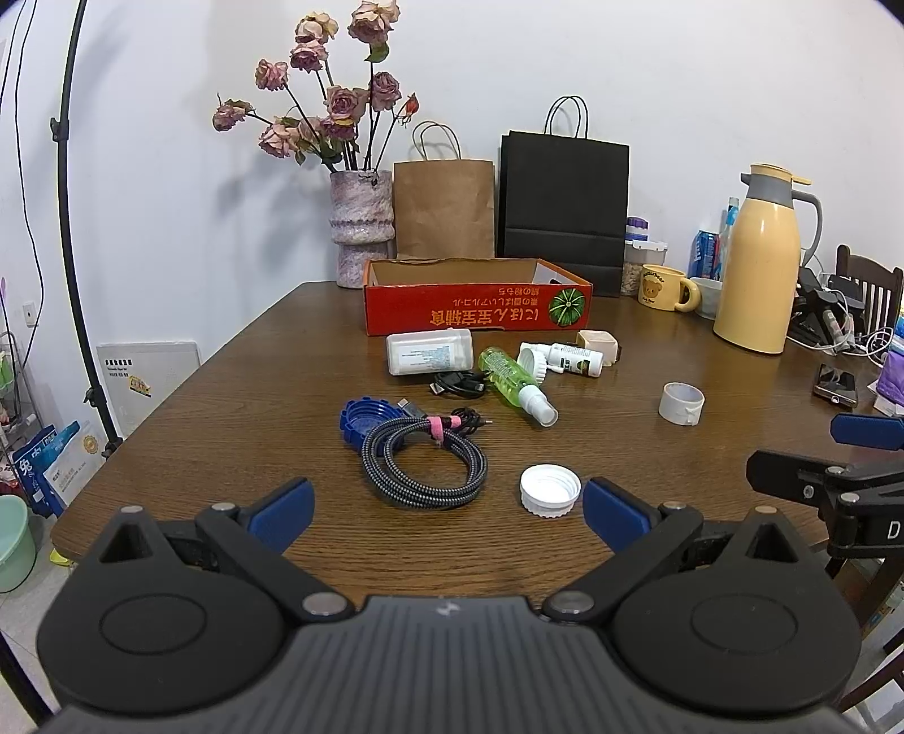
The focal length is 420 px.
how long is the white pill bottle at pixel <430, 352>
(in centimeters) 8.6 cm.
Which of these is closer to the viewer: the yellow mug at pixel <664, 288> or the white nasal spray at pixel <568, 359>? The white nasal spray.
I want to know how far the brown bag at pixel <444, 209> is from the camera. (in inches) 32.1 in.
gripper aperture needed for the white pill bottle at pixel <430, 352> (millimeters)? 41 mm.
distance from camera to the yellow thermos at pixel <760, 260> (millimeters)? 518 mm.
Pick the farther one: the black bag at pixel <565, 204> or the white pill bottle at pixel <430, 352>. The black bag.
